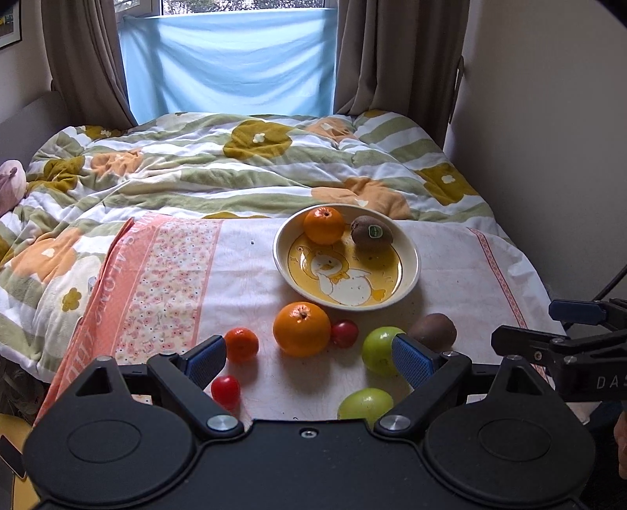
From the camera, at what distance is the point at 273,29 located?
1071 millimetres

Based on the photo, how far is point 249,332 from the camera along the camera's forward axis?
11.81 inches

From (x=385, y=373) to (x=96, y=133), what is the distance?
1584mm

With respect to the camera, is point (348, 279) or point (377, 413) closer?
point (377, 413)

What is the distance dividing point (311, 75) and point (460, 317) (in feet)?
4.717

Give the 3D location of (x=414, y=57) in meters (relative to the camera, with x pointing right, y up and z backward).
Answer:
(0.479, 0.971, -0.991)

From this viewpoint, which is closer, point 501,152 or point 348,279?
point 348,279

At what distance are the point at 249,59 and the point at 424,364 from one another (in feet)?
5.236

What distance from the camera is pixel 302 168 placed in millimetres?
877

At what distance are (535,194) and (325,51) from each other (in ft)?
3.882

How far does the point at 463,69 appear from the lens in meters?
1.019

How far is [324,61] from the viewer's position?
48.01 inches

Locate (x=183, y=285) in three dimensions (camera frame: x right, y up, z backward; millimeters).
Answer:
(-169, -18, -369)

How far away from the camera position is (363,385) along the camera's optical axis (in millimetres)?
293

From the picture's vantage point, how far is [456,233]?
47.3cm

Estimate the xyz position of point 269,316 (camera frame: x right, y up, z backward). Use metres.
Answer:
(-0.048, -0.053, -0.347)

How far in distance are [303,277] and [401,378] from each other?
0.580ft

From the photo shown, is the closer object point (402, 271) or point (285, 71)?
point (402, 271)

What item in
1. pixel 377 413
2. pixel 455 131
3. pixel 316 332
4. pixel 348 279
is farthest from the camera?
pixel 455 131

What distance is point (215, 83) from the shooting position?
4.097 ft

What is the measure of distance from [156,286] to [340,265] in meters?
0.257

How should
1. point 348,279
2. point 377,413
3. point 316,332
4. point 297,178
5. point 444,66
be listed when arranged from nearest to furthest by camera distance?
point 377,413 → point 316,332 → point 348,279 → point 297,178 → point 444,66

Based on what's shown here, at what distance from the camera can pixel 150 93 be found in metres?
1.219
